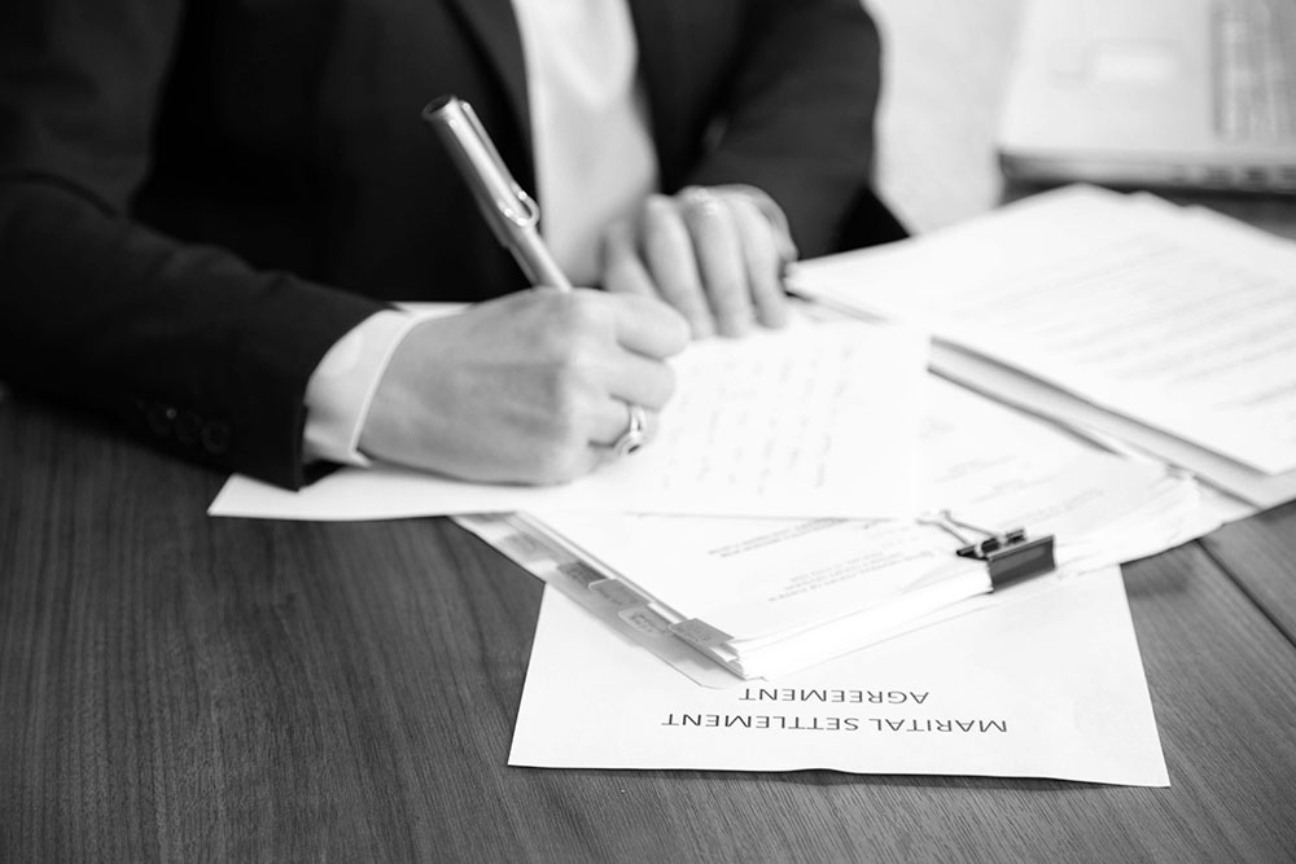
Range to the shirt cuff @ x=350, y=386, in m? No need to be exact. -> 0.75 m
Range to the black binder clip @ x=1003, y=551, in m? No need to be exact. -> 0.67 m
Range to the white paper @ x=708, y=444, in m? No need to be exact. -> 0.75 m
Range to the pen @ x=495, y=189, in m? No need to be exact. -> 0.74 m
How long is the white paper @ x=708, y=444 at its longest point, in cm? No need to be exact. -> 26 cm
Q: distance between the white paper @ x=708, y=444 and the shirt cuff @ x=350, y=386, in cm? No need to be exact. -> 13 cm
